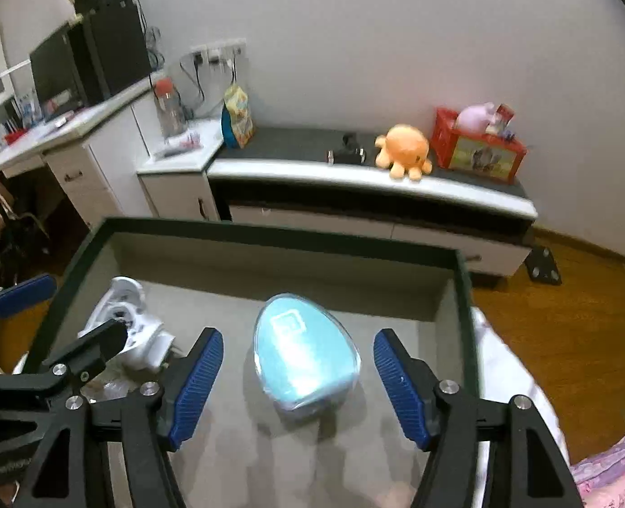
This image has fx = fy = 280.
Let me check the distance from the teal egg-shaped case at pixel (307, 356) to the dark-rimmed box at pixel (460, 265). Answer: 10.6cm
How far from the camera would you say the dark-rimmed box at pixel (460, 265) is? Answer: 15.5cm
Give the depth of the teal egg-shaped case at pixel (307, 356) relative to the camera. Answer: 14.4cm
